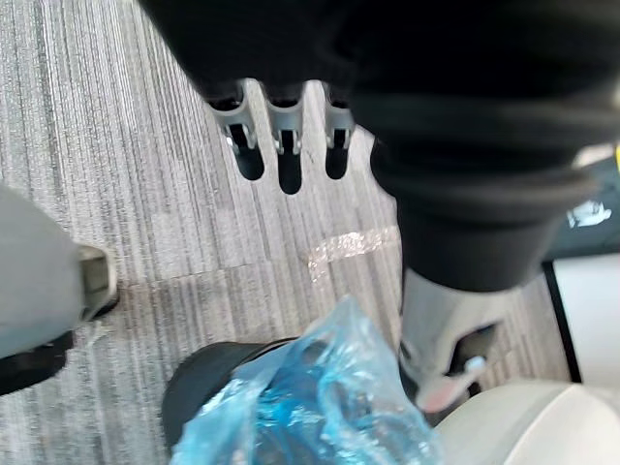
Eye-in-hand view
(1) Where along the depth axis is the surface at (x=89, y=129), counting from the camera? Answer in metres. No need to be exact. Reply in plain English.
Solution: The camera is 0.43 meters from the surface at (x=89, y=129).
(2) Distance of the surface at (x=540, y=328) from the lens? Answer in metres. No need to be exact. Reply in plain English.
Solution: That's 1.17 meters.
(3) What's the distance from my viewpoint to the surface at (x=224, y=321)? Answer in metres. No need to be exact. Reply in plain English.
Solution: It's 0.48 meters away.
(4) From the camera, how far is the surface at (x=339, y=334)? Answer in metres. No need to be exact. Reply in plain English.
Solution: The depth is 0.25 meters.
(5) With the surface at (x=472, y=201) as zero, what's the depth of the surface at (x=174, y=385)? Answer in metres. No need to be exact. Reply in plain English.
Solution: It's 0.36 meters farther away.
